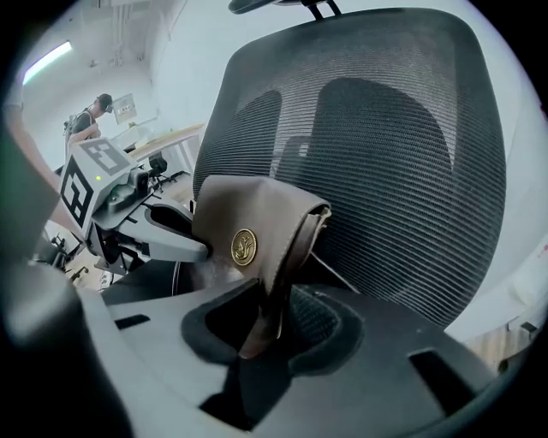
larger camera distance the spot at pixel (x=385, y=255) or the spot at pixel (x=266, y=150): the spot at pixel (x=266, y=150)
the spot at pixel (x=252, y=204) camera depth: 0.121 metres
the spot at pixel (x=385, y=255) ↔ the spot at pixel (x=278, y=131) distance: 0.172 metres
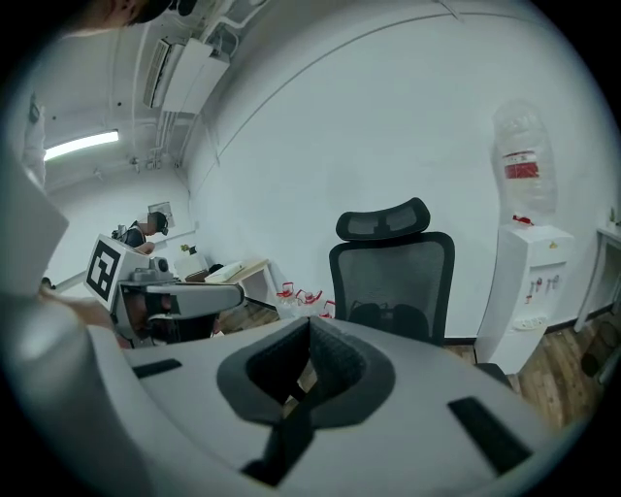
larger camera distance the spot at pixel (x=443, y=269) or the spot at pixel (x=367, y=160): the spot at pixel (x=367, y=160)
the spot at pixel (x=374, y=206) camera depth: 0.769 metres
the spot at pixel (x=367, y=160) ↔ the spot at pixel (x=211, y=246) distance: 2.722 metres
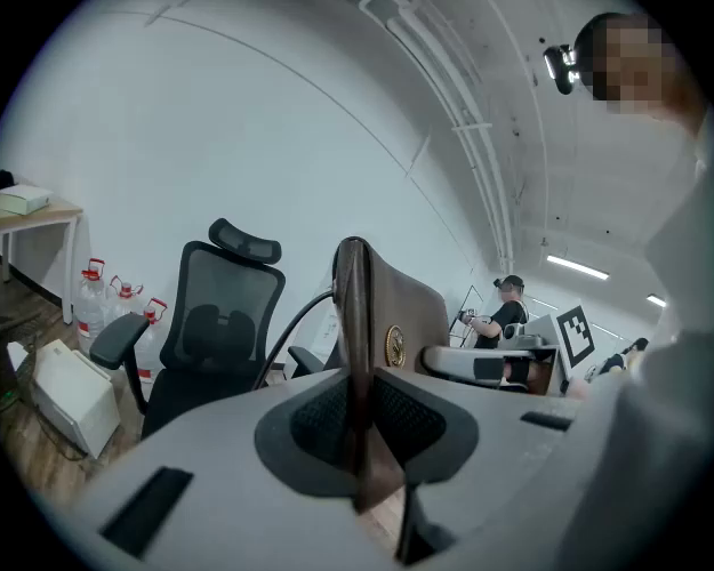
larger camera distance the spot at pixel (x=426, y=278) or the spot at pixel (x=314, y=182): the spot at pixel (x=426, y=278)
the spot at pixel (x=512, y=260) camera depth: 2.915 metres
the spot at pixel (x=462, y=235) ↔ the spot at pixel (x=314, y=182) distance: 2.377 metres
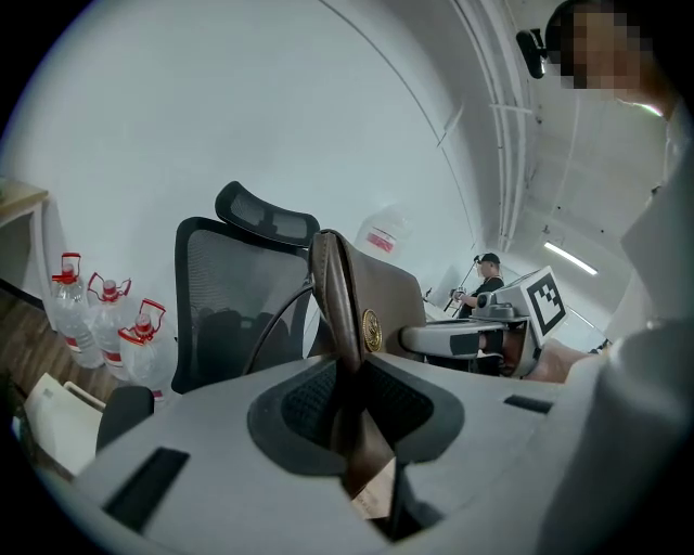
larger camera distance the spot at pixel (x=215, y=176) or the spot at pixel (x=392, y=255): the spot at pixel (x=392, y=255)
the spot at pixel (x=354, y=365) camera depth: 0.095 metres
the spot at pixel (x=389, y=260) ↔ the spot at pixel (x=394, y=302) distance: 0.912 metres
